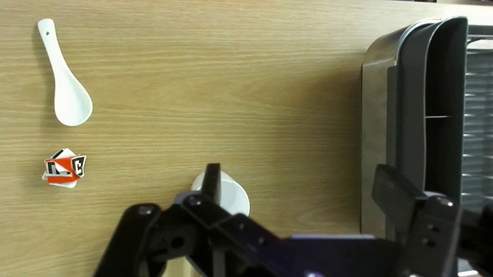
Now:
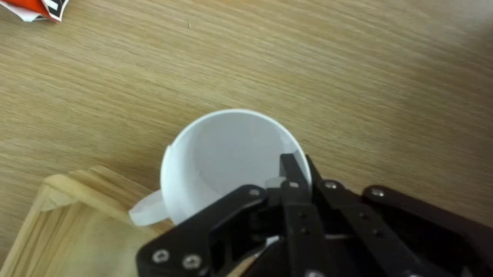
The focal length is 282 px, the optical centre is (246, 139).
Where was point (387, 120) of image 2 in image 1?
[270, 161]
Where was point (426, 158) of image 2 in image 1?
[293, 172]
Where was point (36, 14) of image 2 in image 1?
[73, 180]
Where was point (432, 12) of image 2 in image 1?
[273, 103]
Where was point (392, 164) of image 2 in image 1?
[279, 180]
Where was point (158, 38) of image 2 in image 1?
[141, 164]
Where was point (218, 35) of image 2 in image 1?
[172, 151]
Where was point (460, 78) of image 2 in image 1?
[296, 129]
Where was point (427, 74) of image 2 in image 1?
[281, 132]
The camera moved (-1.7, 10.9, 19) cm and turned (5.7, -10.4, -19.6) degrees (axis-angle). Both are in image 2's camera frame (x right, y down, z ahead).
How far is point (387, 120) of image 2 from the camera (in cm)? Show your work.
Match in image 1: (270, 161)
Lens distortion: small
Corrected for the turn = (270, 161) rotated by (-5.7, 10.4, 19.6) degrees = (308, 206)
Shift in y = 206 - 120 = 86 px
Pixels from centre = 206 - 139 = 67 px
Depth = (focal length × move down - pixels from centre × move ahead) / shift = (282 × 10.9 - 67 × 19) / 86 = (3073.8 - 1273) / 86 = 1800.8 / 86 = 20.9 cm
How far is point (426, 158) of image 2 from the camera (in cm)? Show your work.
Match in image 1: (293, 172)
Lens distortion: small
Corrected for the turn = (293, 172) rotated by (-5.7, 10.4, 19.6) degrees = (328, 226)
Shift in x = 328 - 426 = -98 px
Pixels from centre = 328 - 246 = 82 px
Depth = (focal length × move right - pixels from centre × move ahead) / shift = (282 × (-1.7) - 82 × 19) / (-98) = (-479.4 - 1558) / (-98) = -2037.4 / (-98) = 20.8 cm
